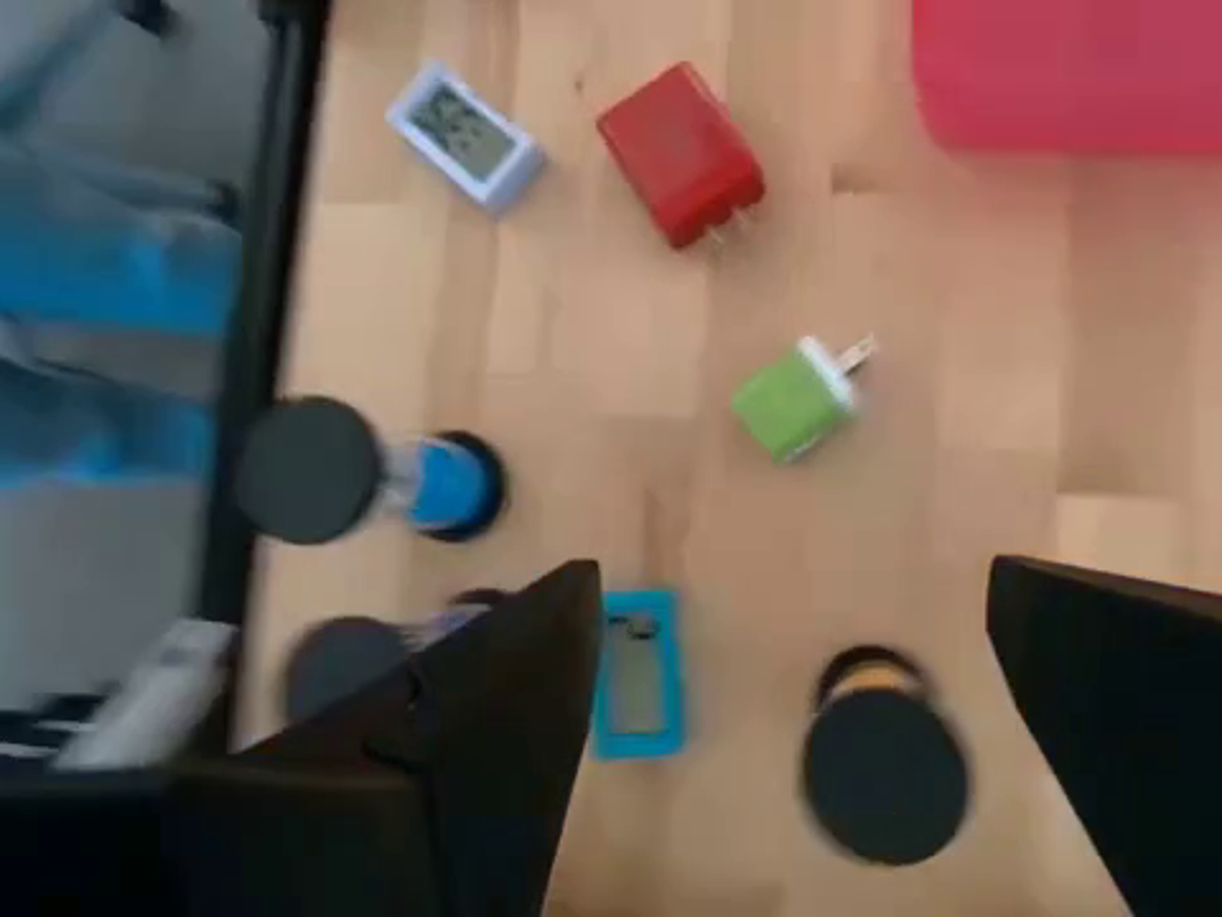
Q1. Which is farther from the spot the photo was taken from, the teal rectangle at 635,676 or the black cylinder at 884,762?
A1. From the camera's viewpoint, the farther of the teal rectangle at 635,676 and the black cylinder at 884,762 is the teal rectangle.

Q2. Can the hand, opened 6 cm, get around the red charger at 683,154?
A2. yes

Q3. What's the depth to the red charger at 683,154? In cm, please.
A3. The camera sees the red charger at 683,154 at a depth of 31.3 cm.

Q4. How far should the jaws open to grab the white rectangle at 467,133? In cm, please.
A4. For the white rectangle at 467,133, the width is 3.4 cm.

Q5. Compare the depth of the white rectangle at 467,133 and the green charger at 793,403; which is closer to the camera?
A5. Depth-wise, of the white rectangle at 467,133 and the green charger at 793,403, the nearer is the green charger.

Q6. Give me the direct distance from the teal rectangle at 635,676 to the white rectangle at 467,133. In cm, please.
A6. Measured in 3D, the distance from the teal rectangle at 635,676 to the white rectangle at 467,133 is 23.3 cm.

